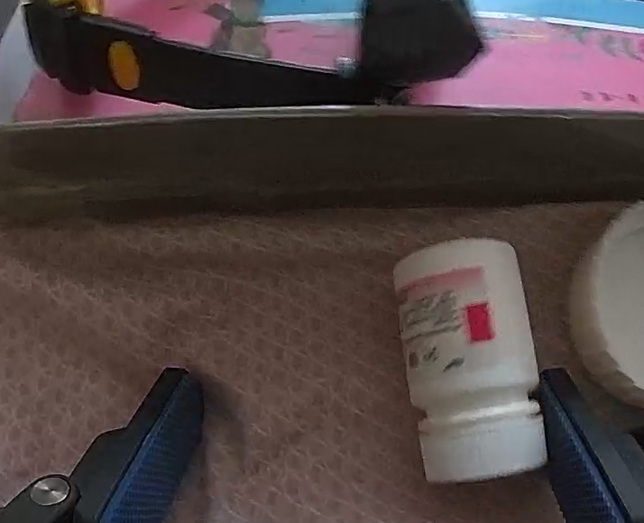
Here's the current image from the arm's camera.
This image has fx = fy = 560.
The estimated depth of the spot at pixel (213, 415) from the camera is 11.2cm.
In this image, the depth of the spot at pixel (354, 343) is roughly 11.8cm.
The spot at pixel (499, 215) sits 12.7cm from the camera.
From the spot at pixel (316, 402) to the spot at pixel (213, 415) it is 2.2cm.
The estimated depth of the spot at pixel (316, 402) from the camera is 11.3cm.
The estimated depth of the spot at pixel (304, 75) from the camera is 10.7cm.
